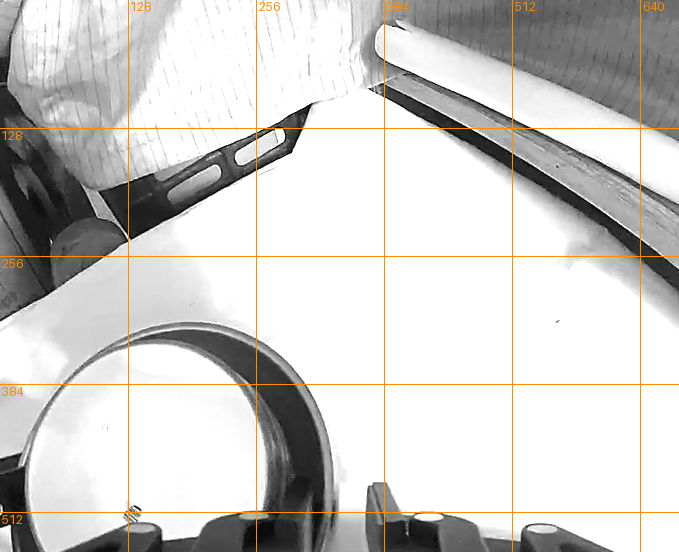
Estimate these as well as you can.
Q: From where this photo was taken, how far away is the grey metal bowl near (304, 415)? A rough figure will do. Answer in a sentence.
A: The estimated depth of the grey metal bowl near (304, 415) from the camera is 14 centimetres.
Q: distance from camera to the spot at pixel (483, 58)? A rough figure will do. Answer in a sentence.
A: From the viewpoint of this photo, the spot at pixel (483, 58) is 19 centimetres away.
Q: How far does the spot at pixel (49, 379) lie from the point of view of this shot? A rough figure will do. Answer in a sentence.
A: The distance from the camera to the spot at pixel (49, 379) comes out to 22 centimetres.
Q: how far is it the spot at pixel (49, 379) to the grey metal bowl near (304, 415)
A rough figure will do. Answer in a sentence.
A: The direct distance between the spot at pixel (49, 379) and the grey metal bowl near (304, 415) works out to 15 centimetres.
